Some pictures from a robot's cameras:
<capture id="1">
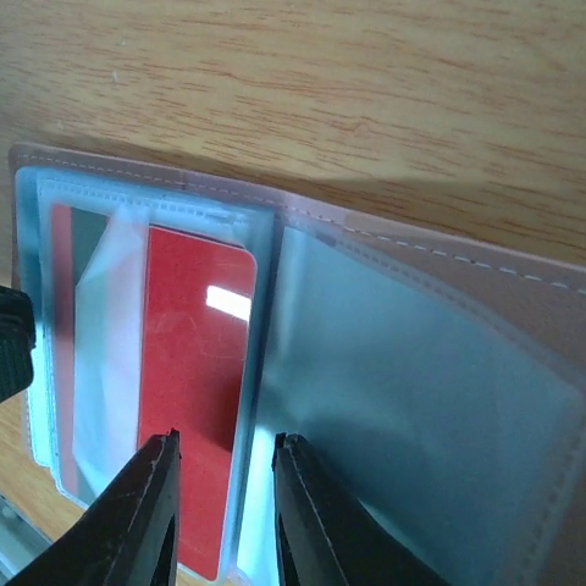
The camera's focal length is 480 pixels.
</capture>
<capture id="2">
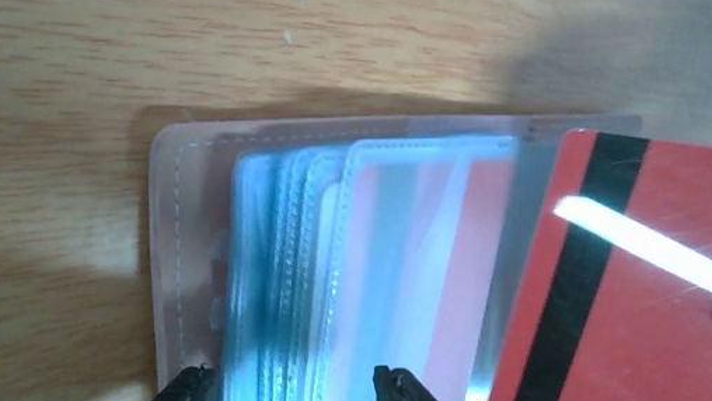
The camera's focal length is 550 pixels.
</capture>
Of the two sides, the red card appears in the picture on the right.
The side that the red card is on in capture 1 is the left.
